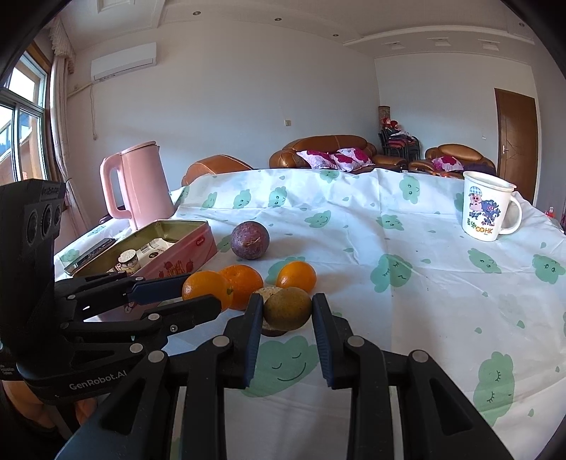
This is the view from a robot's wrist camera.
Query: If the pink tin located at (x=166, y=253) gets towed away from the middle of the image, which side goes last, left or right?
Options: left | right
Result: right
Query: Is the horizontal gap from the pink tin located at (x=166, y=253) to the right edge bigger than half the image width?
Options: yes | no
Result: yes
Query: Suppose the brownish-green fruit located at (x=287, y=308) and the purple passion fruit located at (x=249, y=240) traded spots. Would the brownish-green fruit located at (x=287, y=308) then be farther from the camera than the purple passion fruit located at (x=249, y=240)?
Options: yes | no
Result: yes
